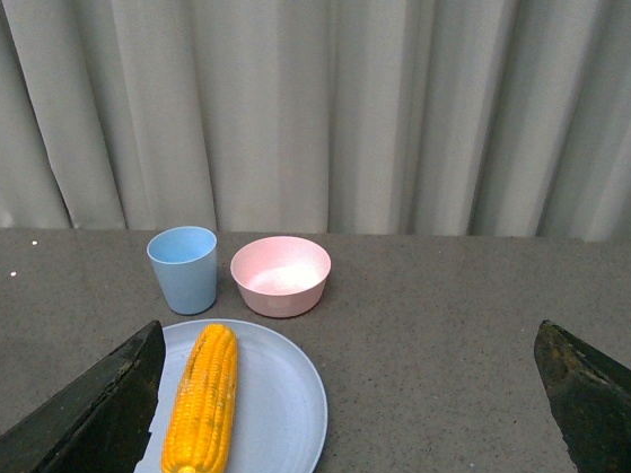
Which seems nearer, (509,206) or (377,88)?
(377,88)

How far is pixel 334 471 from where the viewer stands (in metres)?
0.365

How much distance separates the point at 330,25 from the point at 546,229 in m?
0.454

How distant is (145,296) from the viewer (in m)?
0.552

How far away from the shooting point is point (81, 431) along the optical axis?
66 mm

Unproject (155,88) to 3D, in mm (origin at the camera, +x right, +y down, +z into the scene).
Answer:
(-205, -189, 565)

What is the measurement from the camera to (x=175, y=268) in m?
0.478

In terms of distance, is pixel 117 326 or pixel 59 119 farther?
pixel 59 119

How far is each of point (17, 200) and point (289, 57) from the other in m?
0.466

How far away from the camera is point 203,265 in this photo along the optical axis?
49.2 cm

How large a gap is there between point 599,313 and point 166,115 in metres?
0.590

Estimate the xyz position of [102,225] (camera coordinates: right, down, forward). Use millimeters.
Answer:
(-335, -18, 693)

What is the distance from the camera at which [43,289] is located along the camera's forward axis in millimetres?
564

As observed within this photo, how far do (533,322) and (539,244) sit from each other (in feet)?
0.616

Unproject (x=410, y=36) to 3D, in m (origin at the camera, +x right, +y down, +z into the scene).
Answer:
(0.116, -0.246, 0.550)

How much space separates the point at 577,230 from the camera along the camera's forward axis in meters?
0.689

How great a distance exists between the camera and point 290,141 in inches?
23.93

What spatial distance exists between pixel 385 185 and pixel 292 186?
134 millimetres

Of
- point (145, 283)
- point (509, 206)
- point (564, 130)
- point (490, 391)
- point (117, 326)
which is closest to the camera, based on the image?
point (490, 391)

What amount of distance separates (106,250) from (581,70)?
0.682 metres

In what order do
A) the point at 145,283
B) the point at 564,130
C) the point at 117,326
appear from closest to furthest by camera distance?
the point at 117,326, the point at 145,283, the point at 564,130

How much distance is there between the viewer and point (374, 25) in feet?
1.785

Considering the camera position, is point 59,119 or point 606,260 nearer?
point 59,119
